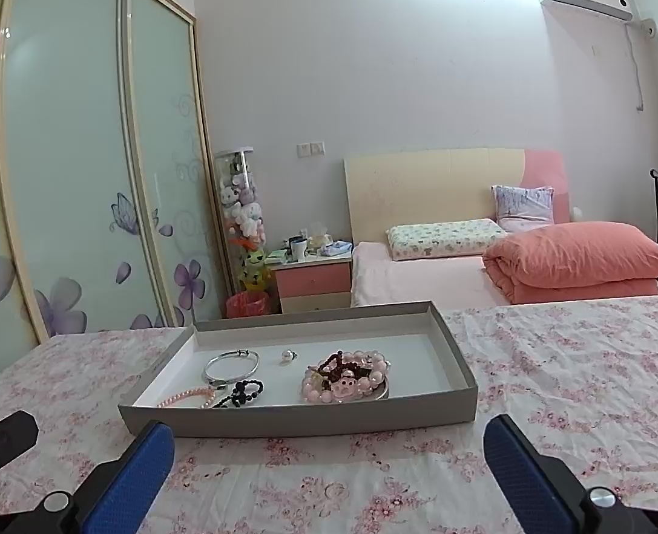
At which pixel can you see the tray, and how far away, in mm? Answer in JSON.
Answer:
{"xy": [307, 420], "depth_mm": 278}

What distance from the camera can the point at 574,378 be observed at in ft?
0.99

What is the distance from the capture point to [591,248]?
107.9 cm

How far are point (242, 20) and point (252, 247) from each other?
5.312 feet

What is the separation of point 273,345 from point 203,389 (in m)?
0.12

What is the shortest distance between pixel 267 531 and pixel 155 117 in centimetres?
201.9

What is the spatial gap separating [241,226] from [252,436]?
206.1cm

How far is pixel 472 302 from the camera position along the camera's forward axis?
1.31m

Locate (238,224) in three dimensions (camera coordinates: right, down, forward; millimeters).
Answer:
(-557, -268, 2255)

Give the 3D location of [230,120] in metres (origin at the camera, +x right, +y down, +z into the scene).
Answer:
(-0.645, -0.990, 2.305)

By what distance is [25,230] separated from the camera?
35.07 inches

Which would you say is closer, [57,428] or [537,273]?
[57,428]

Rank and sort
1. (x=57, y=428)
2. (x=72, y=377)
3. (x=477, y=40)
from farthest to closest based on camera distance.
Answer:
(x=477, y=40), (x=72, y=377), (x=57, y=428)

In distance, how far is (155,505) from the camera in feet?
0.70

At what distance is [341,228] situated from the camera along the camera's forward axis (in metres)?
2.41

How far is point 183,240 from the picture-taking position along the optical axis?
1.97m

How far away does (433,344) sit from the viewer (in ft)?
1.34
